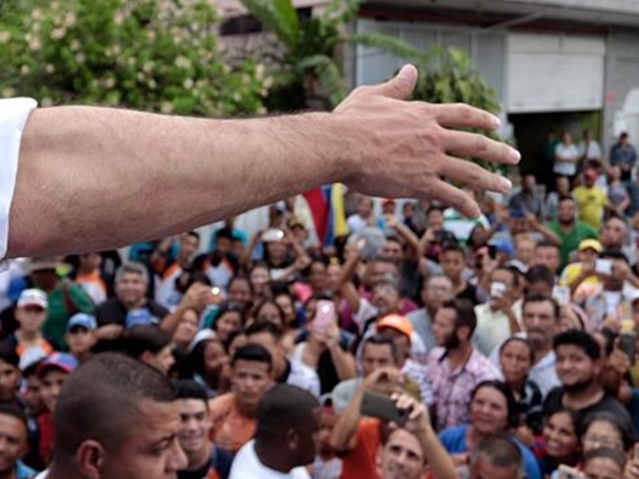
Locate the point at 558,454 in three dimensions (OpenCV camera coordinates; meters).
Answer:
(1.17, 1.05, 4.70)

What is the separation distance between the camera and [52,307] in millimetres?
6893

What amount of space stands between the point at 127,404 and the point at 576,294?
565 cm

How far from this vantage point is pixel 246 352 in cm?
491

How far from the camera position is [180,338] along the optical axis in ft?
19.9

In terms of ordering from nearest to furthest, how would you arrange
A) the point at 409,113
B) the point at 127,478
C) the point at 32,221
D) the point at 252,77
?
the point at 32,221, the point at 409,113, the point at 127,478, the point at 252,77

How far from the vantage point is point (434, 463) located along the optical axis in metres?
4.10

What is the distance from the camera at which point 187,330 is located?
6.15m

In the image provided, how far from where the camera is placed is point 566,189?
504 inches

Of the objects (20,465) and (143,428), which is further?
(20,465)

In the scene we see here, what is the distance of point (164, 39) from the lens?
10.7 m

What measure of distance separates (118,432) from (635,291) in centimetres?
556

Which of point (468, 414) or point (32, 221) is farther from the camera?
point (468, 414)

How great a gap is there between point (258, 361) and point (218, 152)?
3956 mm

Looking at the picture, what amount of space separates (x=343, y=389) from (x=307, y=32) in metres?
8.28

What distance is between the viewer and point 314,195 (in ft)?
34.7

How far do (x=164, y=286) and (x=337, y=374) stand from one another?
2.57 metres

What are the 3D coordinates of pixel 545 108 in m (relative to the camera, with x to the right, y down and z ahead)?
(4.43, -2.64, 17.91)

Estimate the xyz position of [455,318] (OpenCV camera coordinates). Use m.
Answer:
(0.84, 0.49, 5.79)

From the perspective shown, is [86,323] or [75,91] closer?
[86,323]

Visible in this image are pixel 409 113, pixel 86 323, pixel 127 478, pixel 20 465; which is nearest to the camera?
pixel 409 113

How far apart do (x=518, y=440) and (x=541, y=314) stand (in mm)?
1479

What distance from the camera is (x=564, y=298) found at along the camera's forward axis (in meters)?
7.34
